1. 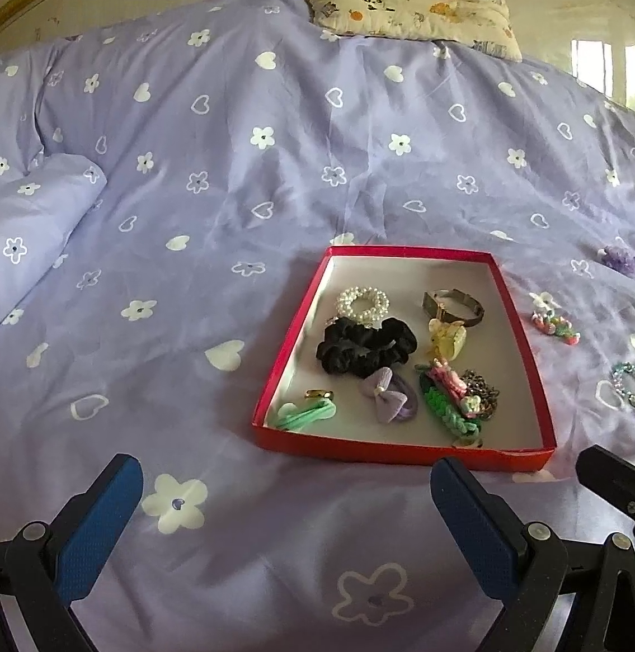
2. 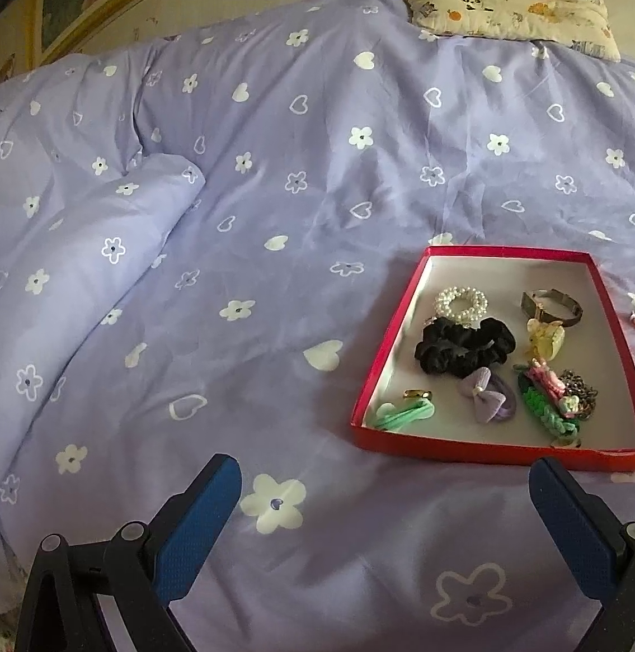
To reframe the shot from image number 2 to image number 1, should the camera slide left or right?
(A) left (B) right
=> B
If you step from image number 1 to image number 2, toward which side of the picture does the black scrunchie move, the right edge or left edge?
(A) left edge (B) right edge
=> B
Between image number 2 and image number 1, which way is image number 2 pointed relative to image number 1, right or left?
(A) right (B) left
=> B
